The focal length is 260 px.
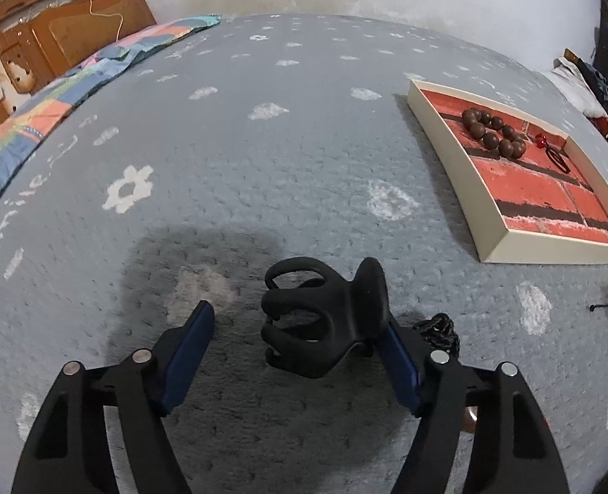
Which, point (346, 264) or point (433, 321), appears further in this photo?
point (346, 264)

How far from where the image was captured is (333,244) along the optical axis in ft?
0.496

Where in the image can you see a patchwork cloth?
(13,137)

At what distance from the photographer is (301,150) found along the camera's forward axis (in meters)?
0.205

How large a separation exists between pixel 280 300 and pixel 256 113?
222 mm

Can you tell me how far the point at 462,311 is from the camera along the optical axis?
0.125 meters

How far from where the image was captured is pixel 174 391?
64 millimetres

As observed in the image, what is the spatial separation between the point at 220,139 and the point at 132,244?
4.87 inches

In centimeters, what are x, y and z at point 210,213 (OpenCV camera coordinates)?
(-6.1, -2.1, 16.3)

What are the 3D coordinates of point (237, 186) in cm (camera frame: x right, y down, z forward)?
(-4.6, -4.2, 17.8)

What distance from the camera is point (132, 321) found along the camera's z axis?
117 mm

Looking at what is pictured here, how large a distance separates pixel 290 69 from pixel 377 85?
0.137m

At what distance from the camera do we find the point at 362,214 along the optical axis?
0.543 feet

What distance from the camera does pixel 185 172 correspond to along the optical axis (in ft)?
0.621

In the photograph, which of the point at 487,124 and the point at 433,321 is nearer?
the point at 433,321

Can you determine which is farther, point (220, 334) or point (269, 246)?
point (269, 246)

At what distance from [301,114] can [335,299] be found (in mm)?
214

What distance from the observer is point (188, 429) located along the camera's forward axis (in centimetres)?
8.7
